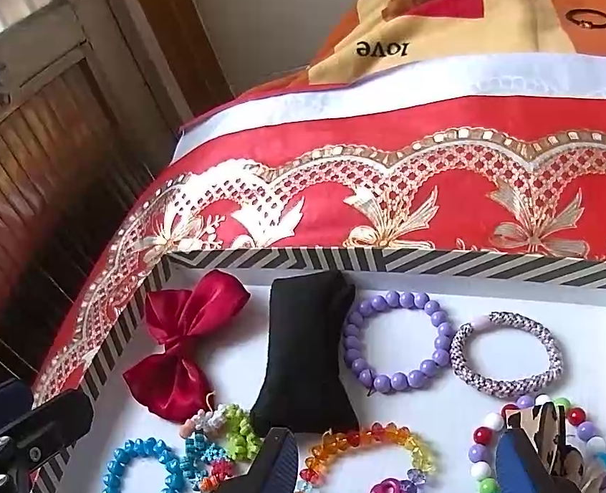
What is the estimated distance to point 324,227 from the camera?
347mm

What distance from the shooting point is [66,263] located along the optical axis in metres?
0.553

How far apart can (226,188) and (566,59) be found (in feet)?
1.084

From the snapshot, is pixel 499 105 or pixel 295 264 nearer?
pixel 295 264

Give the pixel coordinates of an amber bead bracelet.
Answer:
(365, 486)

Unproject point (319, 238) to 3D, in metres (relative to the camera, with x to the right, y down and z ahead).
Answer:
(0.013, -0.006, 0.347)

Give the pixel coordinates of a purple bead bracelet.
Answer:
(397, 341)

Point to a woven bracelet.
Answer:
[508, 357]

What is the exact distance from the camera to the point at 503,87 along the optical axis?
33.1cm

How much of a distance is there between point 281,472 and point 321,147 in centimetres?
33.1

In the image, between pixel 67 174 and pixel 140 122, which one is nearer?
pixel 67 174

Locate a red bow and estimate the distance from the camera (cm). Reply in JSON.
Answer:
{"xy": [186, 341], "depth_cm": 28.8}

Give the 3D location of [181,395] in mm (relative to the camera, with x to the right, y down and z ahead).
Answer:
(-79, 89, 261)

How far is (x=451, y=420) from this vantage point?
199 millimetres

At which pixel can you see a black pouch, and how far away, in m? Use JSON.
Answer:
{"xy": [308, 348], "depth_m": 0.231}

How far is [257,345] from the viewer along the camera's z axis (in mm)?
286

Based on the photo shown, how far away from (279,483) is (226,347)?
0.695ft

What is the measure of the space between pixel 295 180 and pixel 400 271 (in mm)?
154

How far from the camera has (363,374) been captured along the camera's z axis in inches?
9.12

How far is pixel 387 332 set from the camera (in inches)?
10.06

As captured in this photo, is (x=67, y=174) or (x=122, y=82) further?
(x=122, y=82)

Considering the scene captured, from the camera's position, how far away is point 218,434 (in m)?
0.238
